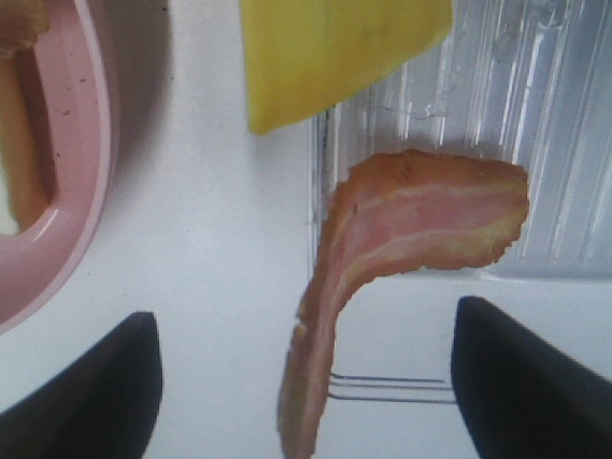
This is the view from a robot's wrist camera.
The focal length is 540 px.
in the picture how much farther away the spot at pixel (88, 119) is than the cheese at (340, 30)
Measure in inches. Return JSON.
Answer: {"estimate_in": 2.2}
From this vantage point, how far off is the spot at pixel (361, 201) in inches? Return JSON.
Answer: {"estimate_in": 6.3}
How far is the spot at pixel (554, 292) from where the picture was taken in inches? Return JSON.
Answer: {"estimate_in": 8.2}
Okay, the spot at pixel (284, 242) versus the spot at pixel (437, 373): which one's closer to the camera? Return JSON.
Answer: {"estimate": "spot at pixel (284, 242)"}
